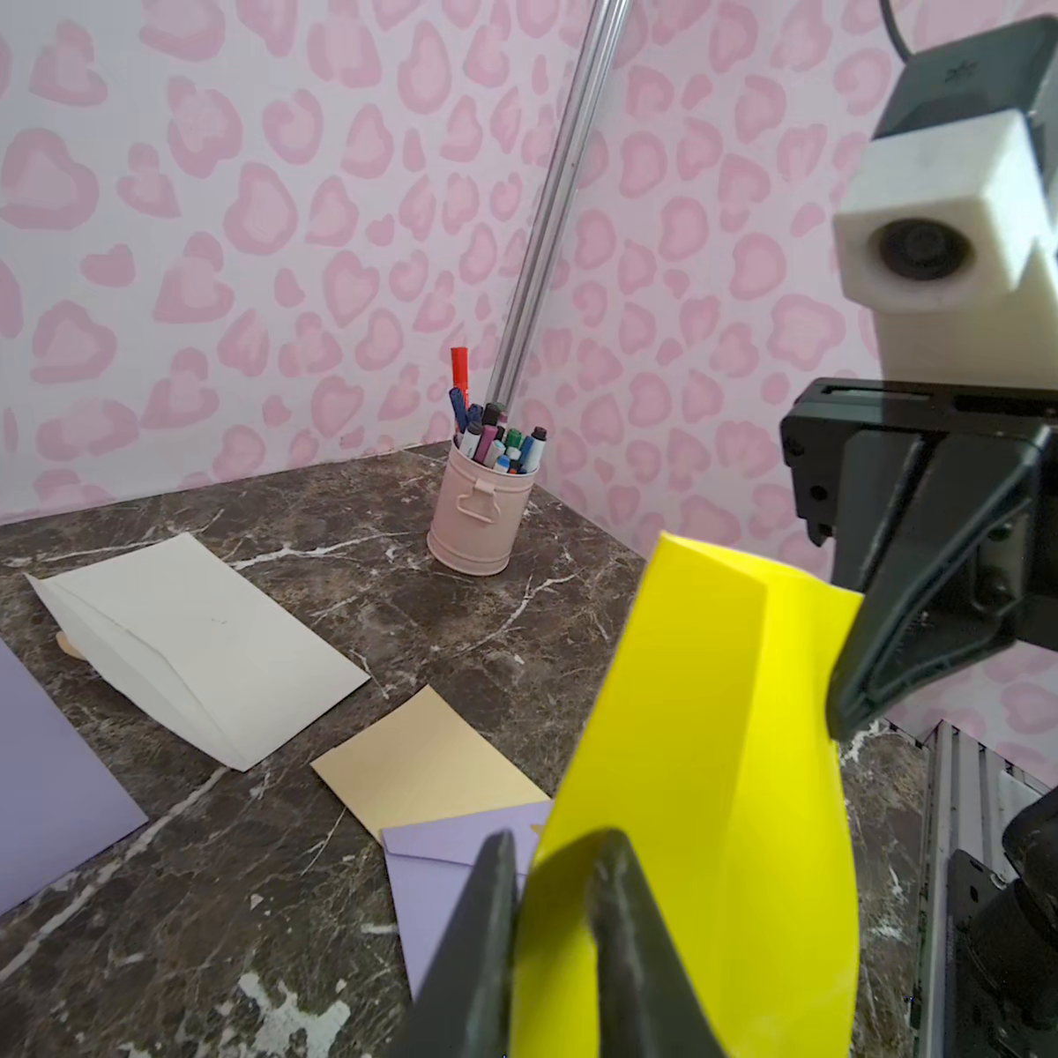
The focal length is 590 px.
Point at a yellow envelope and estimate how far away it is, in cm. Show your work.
Pixel: (416, 769)
Edges: (370, 831), (481, 736)
Size in the image = sqrt((481 - 370)^2 + (831 - 736)^2) = 146 px
True size ≈ 10.2 cm
Distance from the camera = focal length * true size / size in the image = 590 * 10.2 / 146 = 41.2 cm
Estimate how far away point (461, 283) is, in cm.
77.3
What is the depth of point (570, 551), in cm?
72.9
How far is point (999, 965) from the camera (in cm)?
41.3
